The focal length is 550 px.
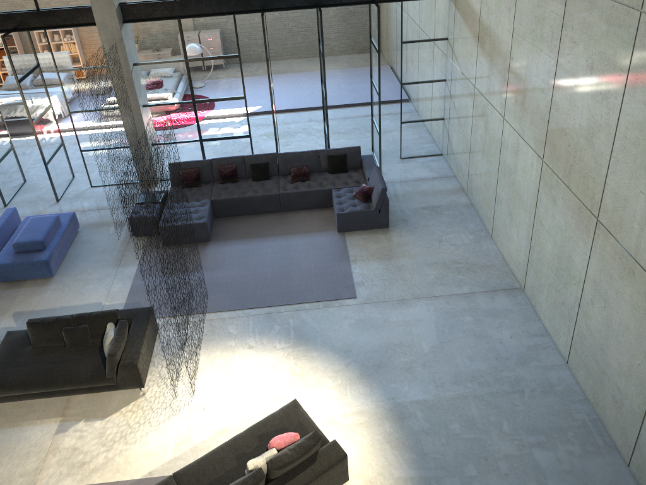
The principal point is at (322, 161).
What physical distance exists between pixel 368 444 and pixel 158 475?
240cm

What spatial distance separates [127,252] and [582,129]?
25.2ft

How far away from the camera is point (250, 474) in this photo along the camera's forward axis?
536 cm

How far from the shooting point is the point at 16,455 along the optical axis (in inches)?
257

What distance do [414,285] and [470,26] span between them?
4.60 m

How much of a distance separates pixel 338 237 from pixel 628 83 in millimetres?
5721

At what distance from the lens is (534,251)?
25.9 feet

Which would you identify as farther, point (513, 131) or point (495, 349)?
point (513, 131)

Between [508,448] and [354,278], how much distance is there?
3.40 meters

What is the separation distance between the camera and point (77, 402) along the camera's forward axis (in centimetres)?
714

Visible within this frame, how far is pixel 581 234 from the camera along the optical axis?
256 inches

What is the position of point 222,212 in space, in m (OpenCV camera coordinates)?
(-1.94, 0.98, 10.66)

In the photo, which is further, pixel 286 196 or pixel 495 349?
pixel 286 196

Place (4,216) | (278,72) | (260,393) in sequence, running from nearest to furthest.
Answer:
1. (260,393)
2. (4,216)
3. (278,72)

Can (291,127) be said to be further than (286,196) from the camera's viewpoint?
Yes

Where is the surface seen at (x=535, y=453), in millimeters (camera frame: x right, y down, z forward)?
(2364, 3250, 6165)

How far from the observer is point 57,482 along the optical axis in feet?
20.4

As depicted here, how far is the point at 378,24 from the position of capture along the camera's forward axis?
1042 cm

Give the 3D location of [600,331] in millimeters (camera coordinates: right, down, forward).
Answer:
(3146, 1926, 6268)

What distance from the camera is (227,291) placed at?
8.84 meters

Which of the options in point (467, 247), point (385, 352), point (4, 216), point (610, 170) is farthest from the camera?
point (4, 216)

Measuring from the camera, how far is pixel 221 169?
1093 cm

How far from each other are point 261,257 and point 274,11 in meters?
4.64
